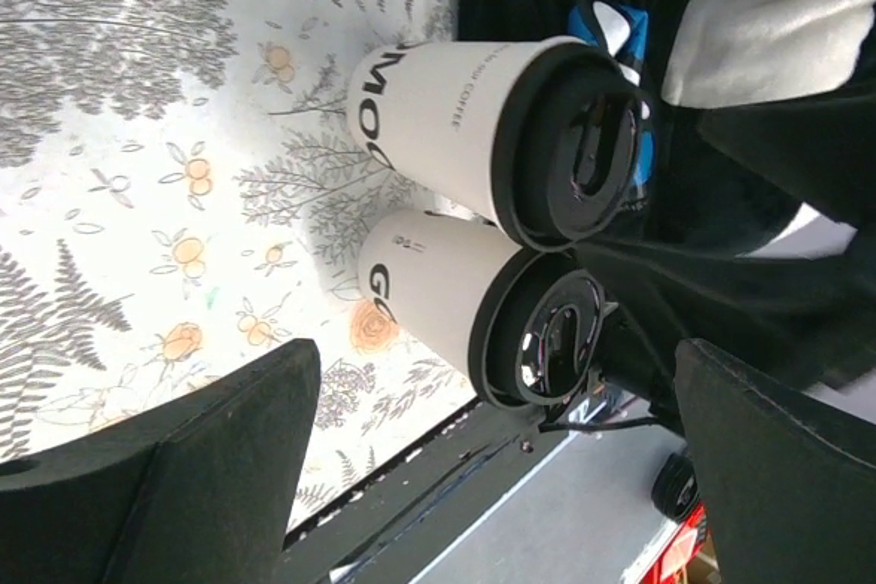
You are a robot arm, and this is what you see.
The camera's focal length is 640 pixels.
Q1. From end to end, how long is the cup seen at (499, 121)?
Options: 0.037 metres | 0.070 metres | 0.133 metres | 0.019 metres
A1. 0.133 metres

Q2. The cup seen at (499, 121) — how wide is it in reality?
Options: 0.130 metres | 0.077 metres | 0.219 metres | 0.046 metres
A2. 0.077 metres

